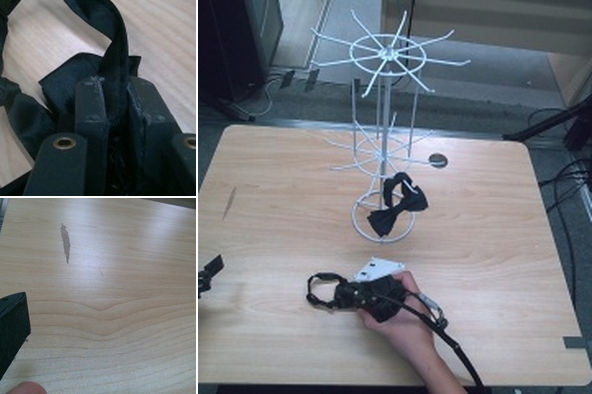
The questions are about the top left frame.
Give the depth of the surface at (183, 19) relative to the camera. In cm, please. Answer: 13.4 cm
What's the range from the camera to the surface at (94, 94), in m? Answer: 0.089 m
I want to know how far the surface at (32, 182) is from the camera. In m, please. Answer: 0.059 m
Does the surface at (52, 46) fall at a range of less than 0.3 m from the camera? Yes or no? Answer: Yes
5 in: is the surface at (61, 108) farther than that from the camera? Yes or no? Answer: No
